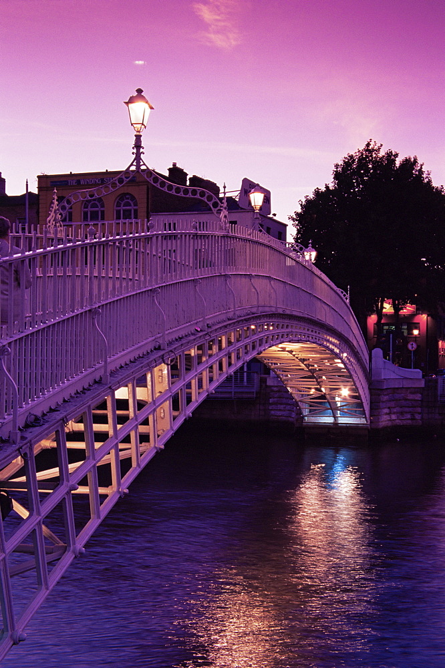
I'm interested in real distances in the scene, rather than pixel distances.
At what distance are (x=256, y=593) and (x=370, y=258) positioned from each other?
36275mm

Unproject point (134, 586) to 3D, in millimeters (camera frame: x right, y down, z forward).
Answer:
(-1485, 4262, 15898)

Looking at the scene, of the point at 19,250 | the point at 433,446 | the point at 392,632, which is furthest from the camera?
the point at 433,446

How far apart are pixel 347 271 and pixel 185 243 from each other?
38.1 m

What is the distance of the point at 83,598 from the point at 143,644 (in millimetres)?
2303

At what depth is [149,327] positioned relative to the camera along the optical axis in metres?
12.1

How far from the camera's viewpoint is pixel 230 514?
2291cm

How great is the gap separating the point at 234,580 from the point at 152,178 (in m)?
7.53

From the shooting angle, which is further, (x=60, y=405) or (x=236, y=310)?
(x=236, y=310)

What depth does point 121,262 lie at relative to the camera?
10.9 metres

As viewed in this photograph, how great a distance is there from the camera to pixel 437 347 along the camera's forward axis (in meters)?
64.9

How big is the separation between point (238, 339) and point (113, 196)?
29285 mm

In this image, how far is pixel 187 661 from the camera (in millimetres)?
12477

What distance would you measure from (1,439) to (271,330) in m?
13.1

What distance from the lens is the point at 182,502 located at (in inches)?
928

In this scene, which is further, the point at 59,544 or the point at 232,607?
the point at 232,607

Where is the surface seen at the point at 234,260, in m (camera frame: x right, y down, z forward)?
(0.23, -1.34, 17.19)

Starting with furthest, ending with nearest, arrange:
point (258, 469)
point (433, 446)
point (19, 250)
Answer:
point (433, 446) > point (258, 469) > point (19, 250)

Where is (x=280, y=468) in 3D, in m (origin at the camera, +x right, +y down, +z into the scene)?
(1.85, 4.30, 30.05)

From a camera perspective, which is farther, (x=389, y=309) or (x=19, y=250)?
(x=389, y=309)

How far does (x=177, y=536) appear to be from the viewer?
1986 centimetres

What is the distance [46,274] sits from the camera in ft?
28.3

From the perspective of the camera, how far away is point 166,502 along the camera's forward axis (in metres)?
23.6
